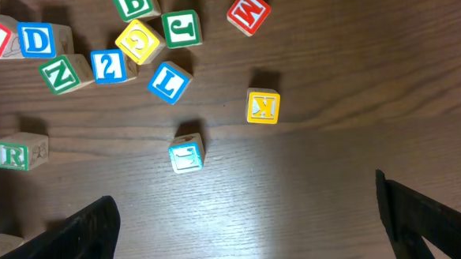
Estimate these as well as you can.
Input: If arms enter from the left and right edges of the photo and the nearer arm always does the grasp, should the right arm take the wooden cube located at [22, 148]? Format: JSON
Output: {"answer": "no"}
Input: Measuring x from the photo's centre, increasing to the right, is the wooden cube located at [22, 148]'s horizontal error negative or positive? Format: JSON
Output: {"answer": "negative"}
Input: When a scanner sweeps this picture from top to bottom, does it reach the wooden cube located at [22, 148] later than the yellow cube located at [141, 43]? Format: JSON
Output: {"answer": "yes"}
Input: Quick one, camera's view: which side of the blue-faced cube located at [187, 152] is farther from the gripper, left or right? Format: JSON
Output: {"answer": "left"}
